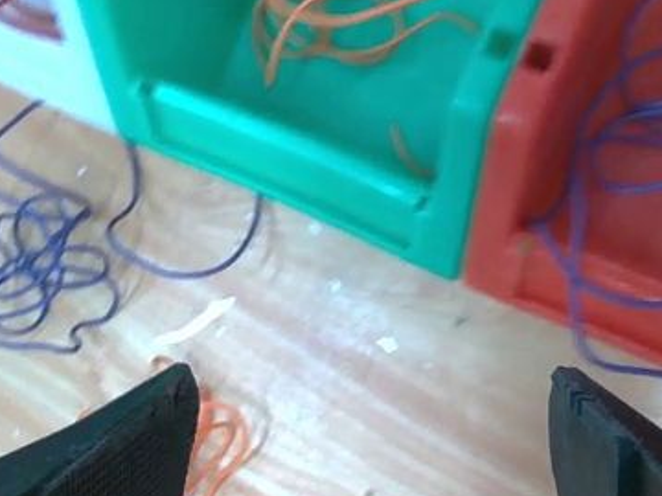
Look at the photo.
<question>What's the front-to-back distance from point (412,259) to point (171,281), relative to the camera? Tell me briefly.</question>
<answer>How much farther point (171,281) is than point (412,259) from the camera: 6.3 cm.</answer>
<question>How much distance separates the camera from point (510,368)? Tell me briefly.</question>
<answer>Point (510,368) has a depth from the camera of 24.8 cm.</answer>
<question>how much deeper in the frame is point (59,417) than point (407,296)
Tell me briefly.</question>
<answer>Depth-wise, point (59,417) exceeds point (407,296) by 4.3 cm.</answer>
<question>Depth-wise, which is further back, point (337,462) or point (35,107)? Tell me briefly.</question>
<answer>Comparing how far point (337,462) and point (35,107) are from the camera, the farther is point (35,107).</answer>
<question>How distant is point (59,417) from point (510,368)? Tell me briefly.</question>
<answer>The distance of point (510,368) from point (59,417) is about 17.0 cm.</answer>
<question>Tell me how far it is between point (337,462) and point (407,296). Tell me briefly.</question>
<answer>As the crow flies, point (337,462) to point (407,296) is 6.1 cm.</answer>
